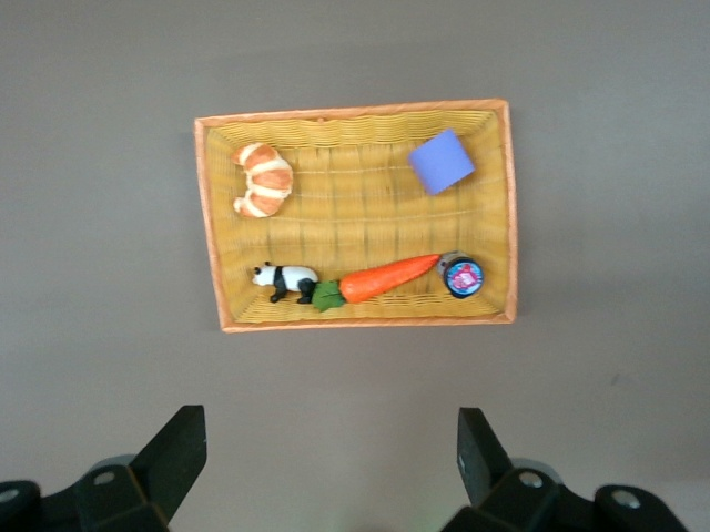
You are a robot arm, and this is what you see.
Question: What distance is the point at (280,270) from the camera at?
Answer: 60.5cm.

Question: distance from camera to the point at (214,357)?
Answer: 65.8cm.

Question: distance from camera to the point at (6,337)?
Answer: 66.9cm.

